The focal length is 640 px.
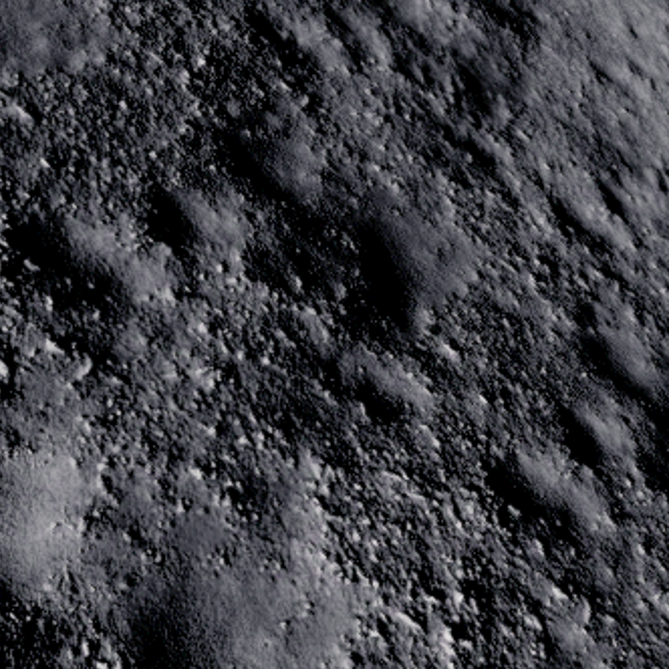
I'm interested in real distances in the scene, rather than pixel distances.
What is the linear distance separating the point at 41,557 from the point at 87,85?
172 inches

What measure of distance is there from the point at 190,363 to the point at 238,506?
119 cm

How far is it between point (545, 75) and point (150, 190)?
6.73 meters

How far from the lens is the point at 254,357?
17.2 feet

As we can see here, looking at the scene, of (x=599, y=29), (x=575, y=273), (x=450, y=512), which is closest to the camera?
(x=450, y=512)

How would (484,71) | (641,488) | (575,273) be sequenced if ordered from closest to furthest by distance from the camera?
(641,488), (575,273), (484,71)

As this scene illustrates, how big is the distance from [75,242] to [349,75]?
4.17m

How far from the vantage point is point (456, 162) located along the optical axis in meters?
7.88

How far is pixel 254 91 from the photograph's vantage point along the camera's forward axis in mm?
7275

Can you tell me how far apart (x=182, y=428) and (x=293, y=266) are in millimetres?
1954

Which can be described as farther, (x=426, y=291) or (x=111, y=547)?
(x=426, y=291)

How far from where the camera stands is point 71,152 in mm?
5877

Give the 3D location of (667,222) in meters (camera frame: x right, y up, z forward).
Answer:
(4.66, 1.52, 8.75)

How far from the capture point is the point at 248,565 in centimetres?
420

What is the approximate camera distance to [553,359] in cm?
634

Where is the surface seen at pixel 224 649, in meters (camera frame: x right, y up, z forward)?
(-0.66, -1.95, 3.84)

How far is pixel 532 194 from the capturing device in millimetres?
8009

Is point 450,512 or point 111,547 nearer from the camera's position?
point 111,547

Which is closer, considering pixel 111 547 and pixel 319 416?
pixel 111 547

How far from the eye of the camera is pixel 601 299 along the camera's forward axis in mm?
7244

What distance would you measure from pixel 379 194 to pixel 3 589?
5.01 metres

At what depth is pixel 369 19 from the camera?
8.88 m

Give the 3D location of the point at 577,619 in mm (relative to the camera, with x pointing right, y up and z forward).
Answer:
(1872, -2201, 4557)
